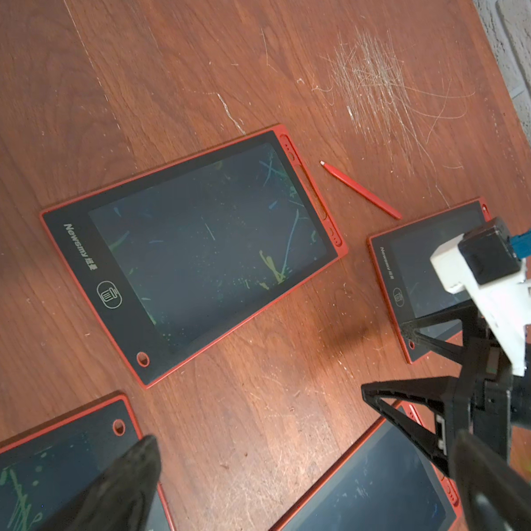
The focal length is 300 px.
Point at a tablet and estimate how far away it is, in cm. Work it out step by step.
Pixel: (193, 242)
Edge pixels: (89, 302), (309, 176)
Apparent size = √((309 - 89)² + (302 - 176)²) = 254 px
True size ≈ 21.8 cm
Distance from the camera = focal length · true size / apparent size = 300 · 21.8 / 254 = 25.7 cm
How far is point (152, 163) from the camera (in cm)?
25.1
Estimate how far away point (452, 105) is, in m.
0.426
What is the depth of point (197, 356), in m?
0.246
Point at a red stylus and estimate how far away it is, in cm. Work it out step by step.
Pixel: (334, 172)
Edge pixels: (320, 161), (401, 218)
Apparent size = √((401 - 320)² + (218 - 161)²) = 99 px
True size ≈ 11.3 cm
Distance from the camera = focal length · true size / apparent size = 300 · 11.3 / 99 = 34.2 cm
